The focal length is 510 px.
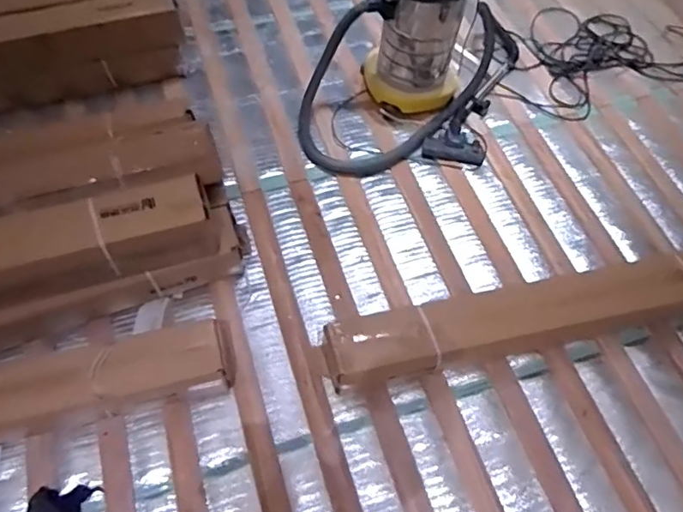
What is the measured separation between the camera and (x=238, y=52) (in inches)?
89.79

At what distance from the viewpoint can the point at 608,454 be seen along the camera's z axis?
1454 mm

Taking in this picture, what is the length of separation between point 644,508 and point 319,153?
156.5cm

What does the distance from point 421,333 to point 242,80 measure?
1392 millimetres

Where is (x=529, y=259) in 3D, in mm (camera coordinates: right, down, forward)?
(652, 13, 1781)

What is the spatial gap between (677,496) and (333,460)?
3.179 ft

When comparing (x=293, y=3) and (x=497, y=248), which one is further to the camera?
(x=293, y=3)

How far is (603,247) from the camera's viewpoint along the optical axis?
5.856 ft

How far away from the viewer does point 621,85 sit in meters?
2.235

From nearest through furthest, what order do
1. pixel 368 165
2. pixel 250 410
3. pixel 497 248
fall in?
pixel 250 410
pixel 497 248
pixel 368 165

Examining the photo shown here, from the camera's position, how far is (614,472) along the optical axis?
142.6cm

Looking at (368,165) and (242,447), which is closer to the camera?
(242,447)

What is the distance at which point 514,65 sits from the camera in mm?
2307

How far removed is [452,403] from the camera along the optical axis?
154.0cm

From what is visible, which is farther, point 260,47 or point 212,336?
point 260,47

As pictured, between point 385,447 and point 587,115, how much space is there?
1.584 m

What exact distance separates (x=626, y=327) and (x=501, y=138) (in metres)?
0.862

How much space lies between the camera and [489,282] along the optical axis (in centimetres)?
173.5

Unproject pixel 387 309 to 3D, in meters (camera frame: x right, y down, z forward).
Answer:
(0.150, 0.174, 1.656)

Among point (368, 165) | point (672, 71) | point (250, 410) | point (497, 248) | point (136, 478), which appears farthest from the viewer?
point (672, 71)

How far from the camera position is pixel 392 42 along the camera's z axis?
1970mm

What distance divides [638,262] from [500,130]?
73.0 centimetres

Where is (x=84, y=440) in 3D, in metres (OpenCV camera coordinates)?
(-0.738, 0.529, 1.427)
